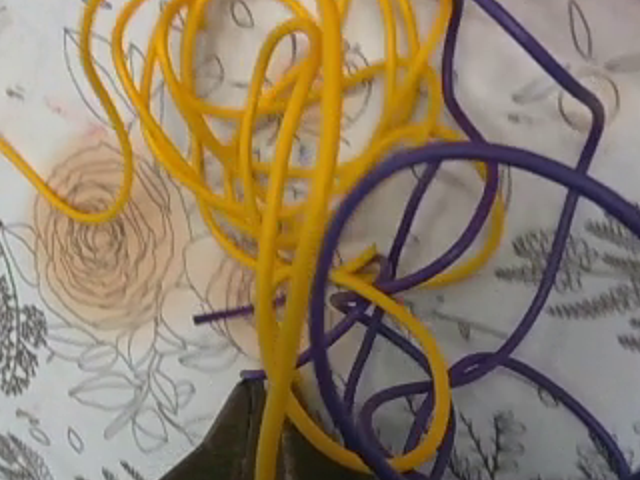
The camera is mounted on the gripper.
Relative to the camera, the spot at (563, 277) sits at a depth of 13.1 centimeters.
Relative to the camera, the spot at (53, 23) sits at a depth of 16.8 centimeters.
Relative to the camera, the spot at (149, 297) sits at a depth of 16.2 centimeters.
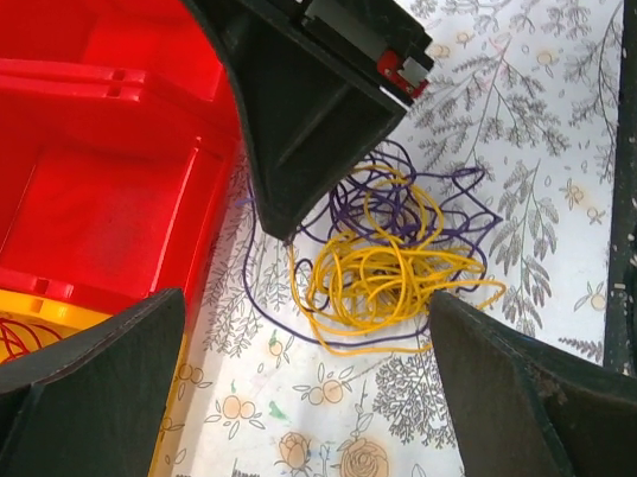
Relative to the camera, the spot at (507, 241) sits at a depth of 27.5 centimeters.
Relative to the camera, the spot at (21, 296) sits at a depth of 22.7 centimeters.
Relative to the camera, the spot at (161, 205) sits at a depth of 31.8 centimeters.
